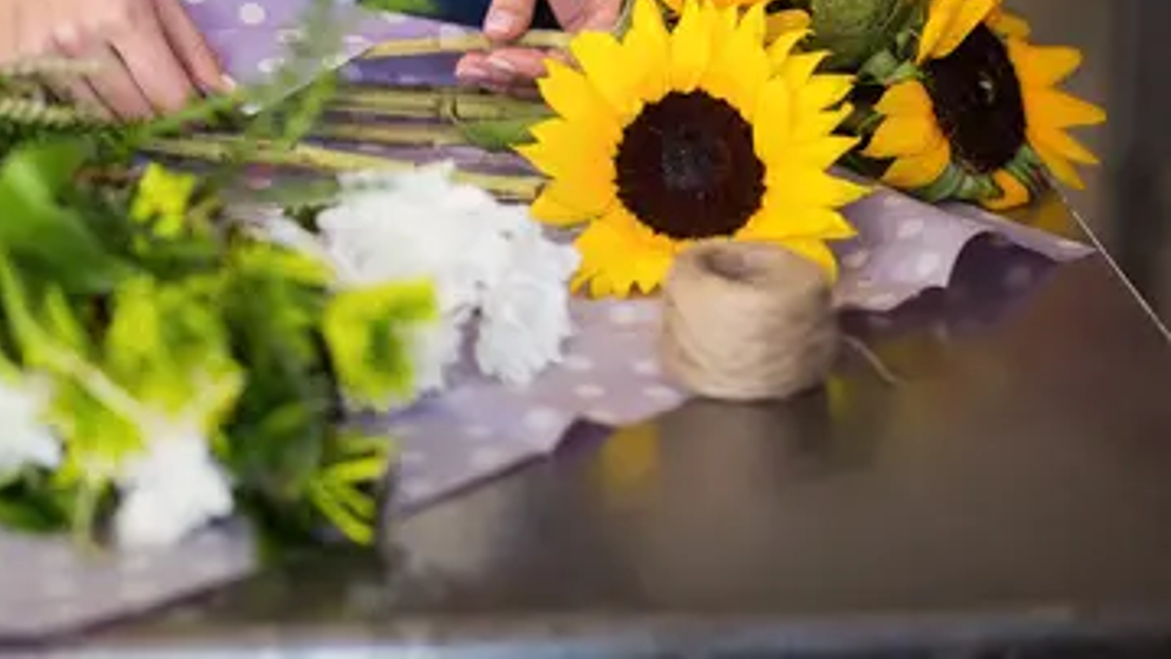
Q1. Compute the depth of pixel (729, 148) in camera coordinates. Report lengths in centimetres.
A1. 181.4 centimetres or so.

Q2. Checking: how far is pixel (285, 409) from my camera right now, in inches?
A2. Roughly 62.7 inches.

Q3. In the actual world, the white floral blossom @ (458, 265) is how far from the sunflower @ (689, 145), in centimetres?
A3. ~15.4 centimetres

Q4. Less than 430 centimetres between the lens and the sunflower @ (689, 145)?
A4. yes

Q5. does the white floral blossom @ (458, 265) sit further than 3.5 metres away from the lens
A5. no

